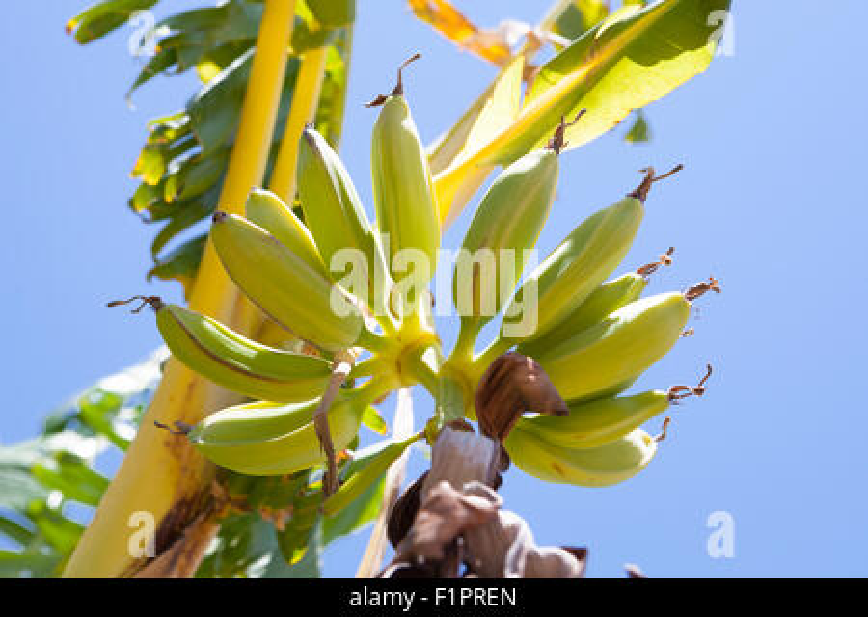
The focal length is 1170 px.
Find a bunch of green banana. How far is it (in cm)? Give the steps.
Pixel: (402, 336)
Edges: (159, 321), (718, 290)
Span in pixels = sqrt((718 - 159)**2 + (321 - 290)**2) = 560 px
True span ~ 32.1 cm
Distance from the camera = focal length * true span / span in pixels = 1170 * 32.1 / 560 = 67.1 cm
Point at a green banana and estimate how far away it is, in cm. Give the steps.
Pixel: (404, 191)
Edges: (402, 66), (413, 309)
Span in pixels = sqrt((413 - 402)**2 + (309 - 66)**2) = 243 px
True span ~ 14.4 cm
Distance from the camera = focal length * true span / span in pixels = 1170 * 14.4 / 243 = 69.3 cm
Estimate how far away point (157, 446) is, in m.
0.890
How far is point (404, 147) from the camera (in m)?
0.693
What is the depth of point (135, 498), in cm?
87.4
